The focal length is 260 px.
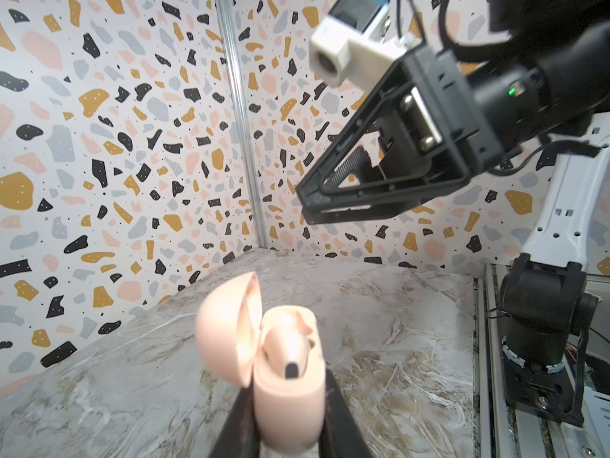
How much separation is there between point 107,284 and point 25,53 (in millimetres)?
450

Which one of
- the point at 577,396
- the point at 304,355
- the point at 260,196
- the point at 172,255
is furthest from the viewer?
the point at 260,196

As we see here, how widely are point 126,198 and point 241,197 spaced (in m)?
0.397

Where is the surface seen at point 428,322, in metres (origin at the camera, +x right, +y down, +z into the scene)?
(0.237, 0.171, 0.508)

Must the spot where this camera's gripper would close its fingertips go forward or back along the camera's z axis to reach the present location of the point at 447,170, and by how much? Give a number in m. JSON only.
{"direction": "forward", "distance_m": 0.050}

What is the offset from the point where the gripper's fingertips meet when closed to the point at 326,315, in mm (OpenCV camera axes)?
(51, 123, 464)

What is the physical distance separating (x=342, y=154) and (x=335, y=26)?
97 millimetres

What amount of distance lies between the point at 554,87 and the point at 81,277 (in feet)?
2.540

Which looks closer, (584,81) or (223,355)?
(223,355)

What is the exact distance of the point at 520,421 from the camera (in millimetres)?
327

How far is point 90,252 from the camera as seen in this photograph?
559 millimetres

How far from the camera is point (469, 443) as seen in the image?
0.307m

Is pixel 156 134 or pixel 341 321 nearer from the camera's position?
pixel 341 321

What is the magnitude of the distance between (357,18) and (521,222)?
680 mm

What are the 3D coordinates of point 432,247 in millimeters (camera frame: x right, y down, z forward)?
(360, 51, 756)

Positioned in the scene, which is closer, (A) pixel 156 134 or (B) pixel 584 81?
(B) pixel 584 81

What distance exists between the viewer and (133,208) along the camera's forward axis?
25.03 inches

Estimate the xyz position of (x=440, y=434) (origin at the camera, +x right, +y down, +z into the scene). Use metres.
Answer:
(0.166, 0.237, 0.318)

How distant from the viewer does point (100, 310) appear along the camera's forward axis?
0.576 m

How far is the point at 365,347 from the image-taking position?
461 millimetres

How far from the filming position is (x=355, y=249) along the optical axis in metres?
0.872

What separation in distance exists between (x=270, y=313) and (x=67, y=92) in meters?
0.698

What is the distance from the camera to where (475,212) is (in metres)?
0.689

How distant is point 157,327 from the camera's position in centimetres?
57.4

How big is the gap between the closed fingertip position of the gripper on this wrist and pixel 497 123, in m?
0.184

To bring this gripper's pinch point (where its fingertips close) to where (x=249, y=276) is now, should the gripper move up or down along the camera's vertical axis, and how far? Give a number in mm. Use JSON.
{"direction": "up", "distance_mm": 38}

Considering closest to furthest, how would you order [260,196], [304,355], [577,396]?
1. [304,355]
2. [577,396]
3. [260,196]
